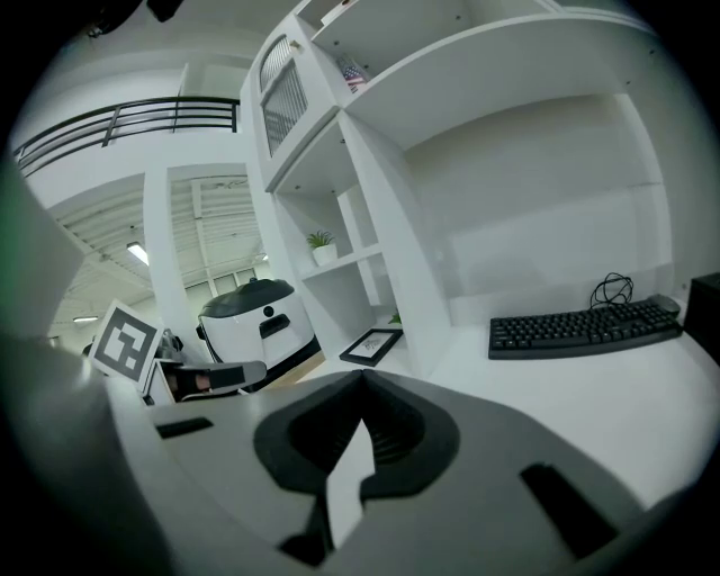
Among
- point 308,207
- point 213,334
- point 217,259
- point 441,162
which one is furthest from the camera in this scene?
point 217,259

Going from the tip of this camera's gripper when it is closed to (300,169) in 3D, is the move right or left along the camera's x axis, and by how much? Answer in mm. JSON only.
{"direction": "left", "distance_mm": 138}

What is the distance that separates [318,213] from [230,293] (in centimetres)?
60.9

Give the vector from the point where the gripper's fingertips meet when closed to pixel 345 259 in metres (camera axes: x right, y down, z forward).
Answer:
(-0.025, -0.104, 0.195)

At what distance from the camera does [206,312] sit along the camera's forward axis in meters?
0.662

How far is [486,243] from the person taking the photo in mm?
350

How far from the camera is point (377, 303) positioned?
23.18 inches

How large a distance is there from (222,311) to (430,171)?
0.951 m

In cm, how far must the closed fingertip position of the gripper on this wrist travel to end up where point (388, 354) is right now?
31.0

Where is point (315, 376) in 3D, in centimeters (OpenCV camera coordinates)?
(-12.5, 22.9, 40.2)

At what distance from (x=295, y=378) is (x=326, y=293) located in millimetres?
353

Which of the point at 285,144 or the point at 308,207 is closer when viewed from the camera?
the point at 285,144

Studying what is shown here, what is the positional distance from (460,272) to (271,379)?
0.899 m

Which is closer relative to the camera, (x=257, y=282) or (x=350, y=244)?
(x=350, y=244)

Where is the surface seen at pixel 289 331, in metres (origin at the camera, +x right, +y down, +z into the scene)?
(-0.387, 0.227, 0.831)

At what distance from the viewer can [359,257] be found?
279 millimetres

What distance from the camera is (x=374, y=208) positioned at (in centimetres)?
23.8

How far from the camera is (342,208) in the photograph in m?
0.559

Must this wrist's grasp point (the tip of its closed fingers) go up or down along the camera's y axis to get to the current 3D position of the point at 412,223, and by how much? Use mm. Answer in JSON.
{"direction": "up", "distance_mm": 183}

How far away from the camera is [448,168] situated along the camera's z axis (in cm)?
35.2

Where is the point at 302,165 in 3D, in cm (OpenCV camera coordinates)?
(-13.8, -27.3, 32.1)

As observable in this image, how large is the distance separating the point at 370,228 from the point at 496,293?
0.417 m

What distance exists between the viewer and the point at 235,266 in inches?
162.55

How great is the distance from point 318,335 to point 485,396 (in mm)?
403

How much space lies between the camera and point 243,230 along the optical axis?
3.162 meters

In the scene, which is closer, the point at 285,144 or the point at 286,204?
the point at 285,144

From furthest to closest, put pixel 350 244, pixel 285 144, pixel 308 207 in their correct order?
pixel 350 244
pixel 308 207
pixel 285 144
